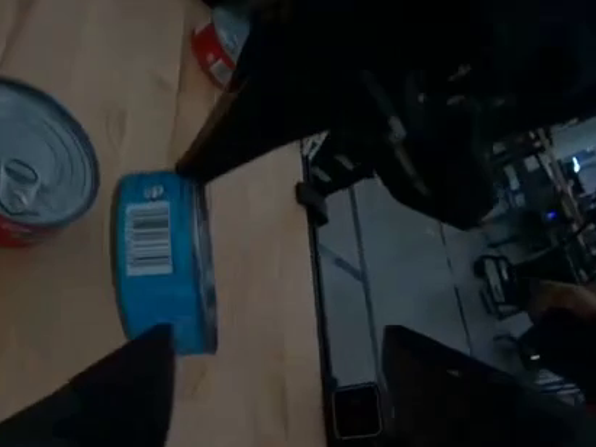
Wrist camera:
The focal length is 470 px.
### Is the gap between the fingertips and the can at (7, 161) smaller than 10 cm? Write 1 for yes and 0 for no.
0

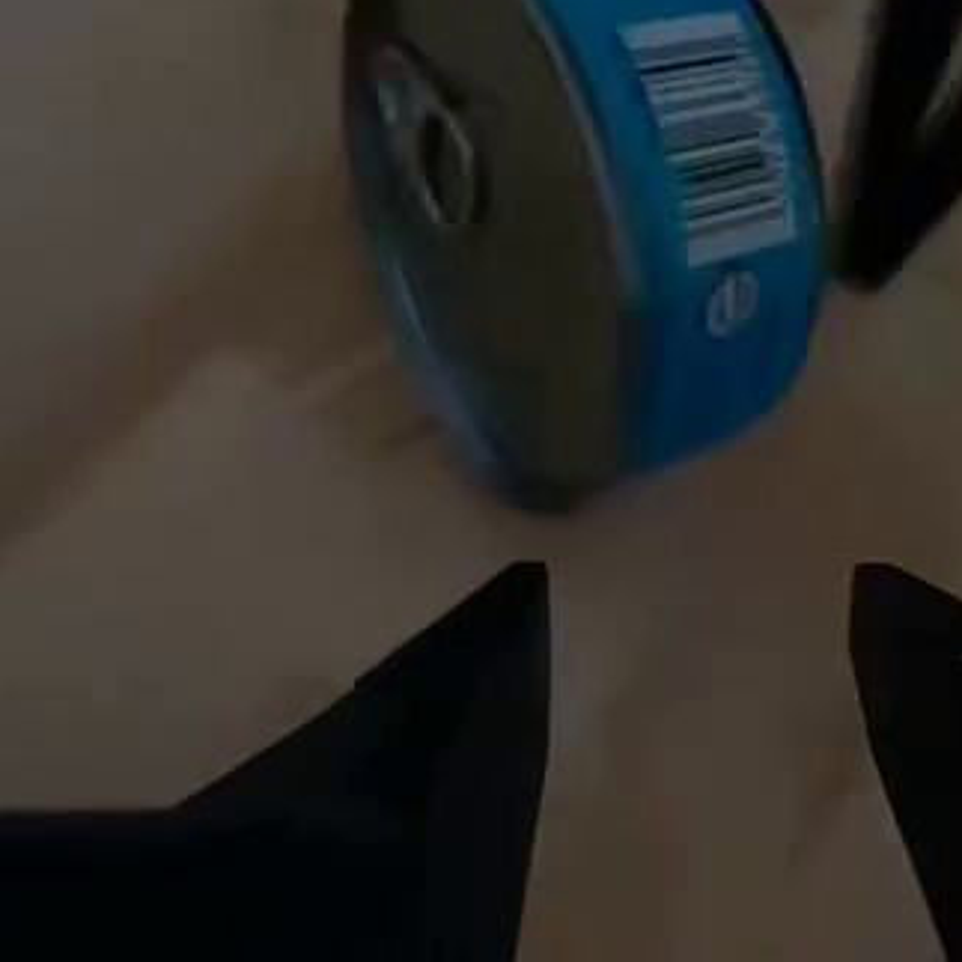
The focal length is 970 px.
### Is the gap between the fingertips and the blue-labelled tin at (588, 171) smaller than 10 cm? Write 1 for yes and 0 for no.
1

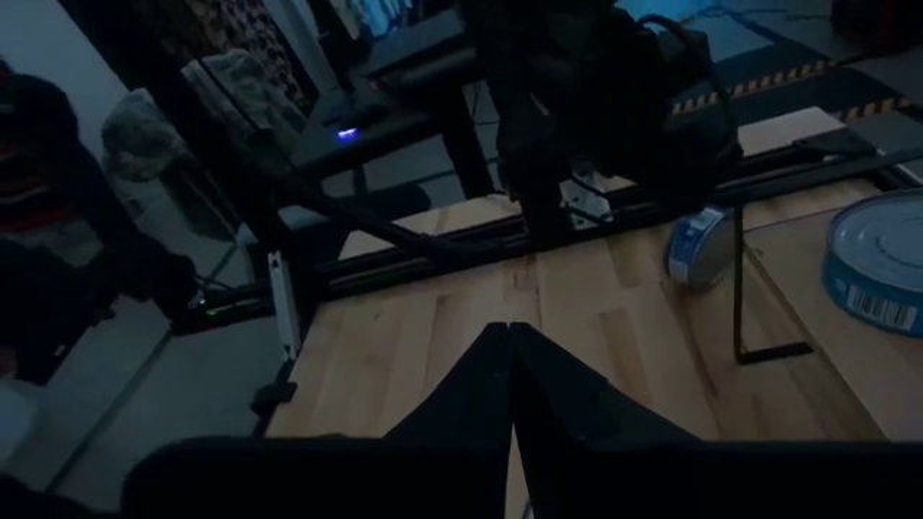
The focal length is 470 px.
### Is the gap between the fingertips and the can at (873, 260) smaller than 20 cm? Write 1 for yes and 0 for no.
0

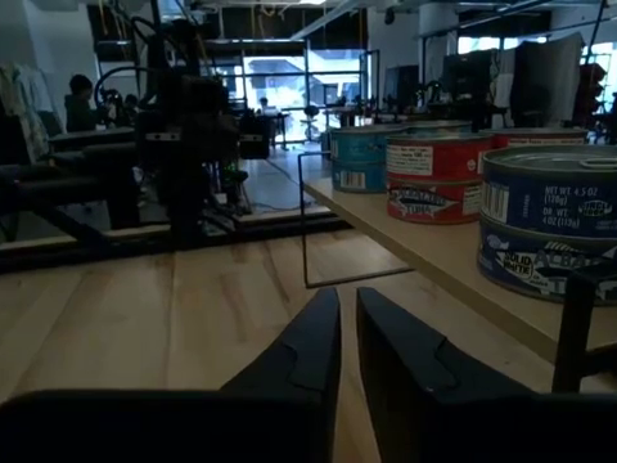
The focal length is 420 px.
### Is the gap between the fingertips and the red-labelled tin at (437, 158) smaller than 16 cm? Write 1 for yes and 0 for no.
0

